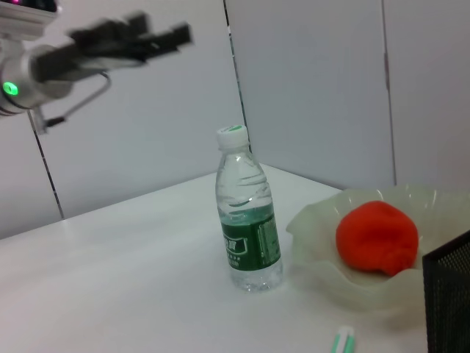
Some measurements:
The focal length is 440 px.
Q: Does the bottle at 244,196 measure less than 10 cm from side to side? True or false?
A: true
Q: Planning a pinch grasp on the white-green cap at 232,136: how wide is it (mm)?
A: Around 30 mm, I'd say.
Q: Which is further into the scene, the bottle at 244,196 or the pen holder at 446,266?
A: That would be the bottle.
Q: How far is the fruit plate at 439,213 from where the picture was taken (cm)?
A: Maybe 51.0 cm.
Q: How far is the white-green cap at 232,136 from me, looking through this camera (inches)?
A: 17.5 in.
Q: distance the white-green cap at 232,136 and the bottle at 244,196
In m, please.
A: Around 0.062 m, point to point.
